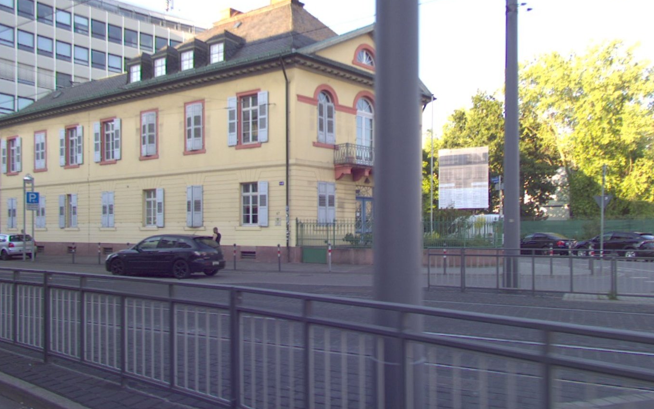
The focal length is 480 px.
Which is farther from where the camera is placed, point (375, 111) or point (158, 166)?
point (158, 166)

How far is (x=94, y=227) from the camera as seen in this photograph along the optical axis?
92.8 ft

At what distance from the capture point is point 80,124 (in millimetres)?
29310

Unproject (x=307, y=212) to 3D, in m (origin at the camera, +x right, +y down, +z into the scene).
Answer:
(-0.90, 0.36, 21.62)

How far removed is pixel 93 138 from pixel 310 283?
68.0 feet

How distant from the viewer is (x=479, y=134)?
2105 inches

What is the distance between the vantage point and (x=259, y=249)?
22004 mm

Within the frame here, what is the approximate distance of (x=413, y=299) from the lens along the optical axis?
975cm

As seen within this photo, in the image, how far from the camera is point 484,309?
8.16 metres

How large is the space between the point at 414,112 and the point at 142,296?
885 centimetres

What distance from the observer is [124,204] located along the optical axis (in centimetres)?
2698

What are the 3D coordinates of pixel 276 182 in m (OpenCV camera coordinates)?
(-2.30, -0.96, 21.69)

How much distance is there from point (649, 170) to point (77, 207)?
5253cm

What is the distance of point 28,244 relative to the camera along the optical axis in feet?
88.1

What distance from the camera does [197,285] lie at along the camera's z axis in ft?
42.1

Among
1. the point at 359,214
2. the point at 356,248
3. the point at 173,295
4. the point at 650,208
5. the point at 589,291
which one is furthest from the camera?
the point at 650,208

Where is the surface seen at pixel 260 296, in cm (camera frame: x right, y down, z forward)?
(-144, 192, 1017)

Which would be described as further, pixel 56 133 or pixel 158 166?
pixel 56 133

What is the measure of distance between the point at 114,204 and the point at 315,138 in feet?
43.2

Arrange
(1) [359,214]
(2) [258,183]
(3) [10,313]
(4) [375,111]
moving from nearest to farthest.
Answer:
(4) [375,111]
(3) [10,313]
(2) [258,183]
(1) [359,214]

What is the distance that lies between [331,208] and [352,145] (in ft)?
11.1

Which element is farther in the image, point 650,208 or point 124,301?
point 650,208

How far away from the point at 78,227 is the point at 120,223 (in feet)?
13.4
